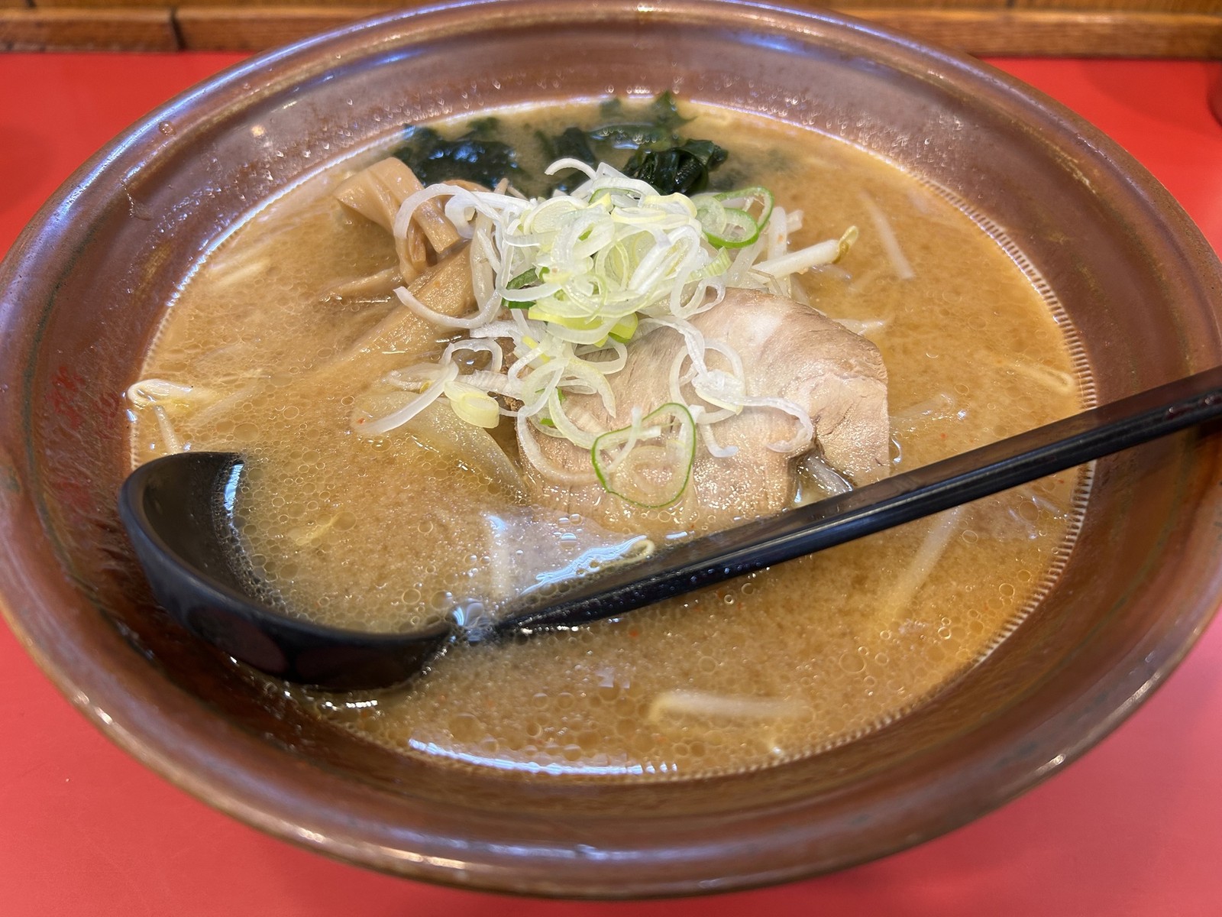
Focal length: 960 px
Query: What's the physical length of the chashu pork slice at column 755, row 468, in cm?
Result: 7.0cm.
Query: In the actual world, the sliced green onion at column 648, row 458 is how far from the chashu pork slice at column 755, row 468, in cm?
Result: 2.0cm.
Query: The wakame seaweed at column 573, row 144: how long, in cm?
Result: 8.6cm.
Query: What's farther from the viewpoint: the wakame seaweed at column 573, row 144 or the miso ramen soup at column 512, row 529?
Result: The wakame seaweed.
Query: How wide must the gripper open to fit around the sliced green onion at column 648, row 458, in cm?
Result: 2.1cm.
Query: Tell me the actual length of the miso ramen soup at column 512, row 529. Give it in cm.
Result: 18.2cm.
